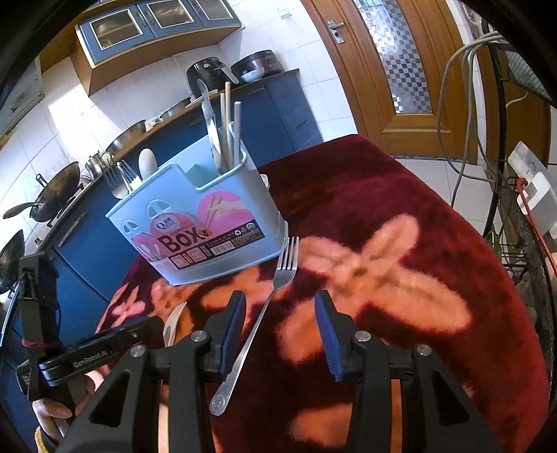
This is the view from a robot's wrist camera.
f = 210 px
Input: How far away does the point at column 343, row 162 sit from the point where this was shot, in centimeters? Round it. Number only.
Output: 33
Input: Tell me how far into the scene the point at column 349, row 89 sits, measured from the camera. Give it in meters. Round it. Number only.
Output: 1.09
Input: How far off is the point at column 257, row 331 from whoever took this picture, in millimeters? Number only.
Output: 166
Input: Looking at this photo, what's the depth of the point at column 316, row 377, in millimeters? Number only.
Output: 118
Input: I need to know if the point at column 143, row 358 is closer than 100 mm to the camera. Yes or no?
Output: yes
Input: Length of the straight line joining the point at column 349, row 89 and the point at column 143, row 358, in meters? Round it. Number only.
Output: 1.56
